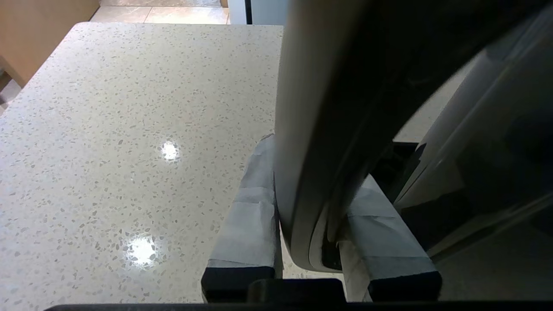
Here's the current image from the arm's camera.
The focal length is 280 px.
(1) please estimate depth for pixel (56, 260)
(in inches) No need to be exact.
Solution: 9
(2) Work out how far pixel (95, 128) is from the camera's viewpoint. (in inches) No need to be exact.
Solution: 12
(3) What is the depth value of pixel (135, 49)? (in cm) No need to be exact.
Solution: 38
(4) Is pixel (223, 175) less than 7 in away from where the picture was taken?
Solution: No
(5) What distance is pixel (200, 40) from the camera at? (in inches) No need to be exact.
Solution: 15
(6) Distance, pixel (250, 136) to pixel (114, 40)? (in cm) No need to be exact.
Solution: 27
